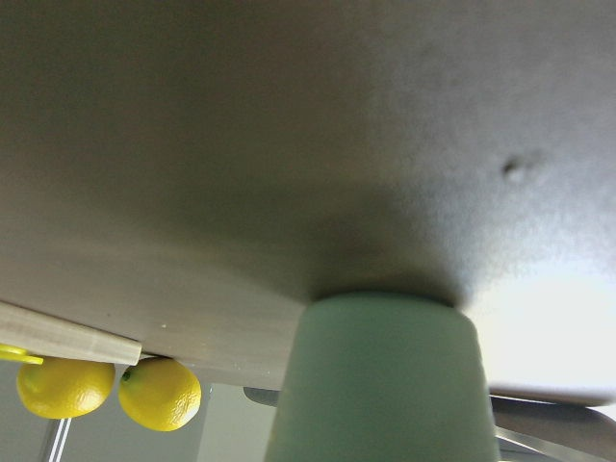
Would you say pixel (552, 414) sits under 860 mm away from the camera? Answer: Yes.
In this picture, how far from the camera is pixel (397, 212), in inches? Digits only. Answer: 3.2
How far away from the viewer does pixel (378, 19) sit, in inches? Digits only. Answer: 1.7
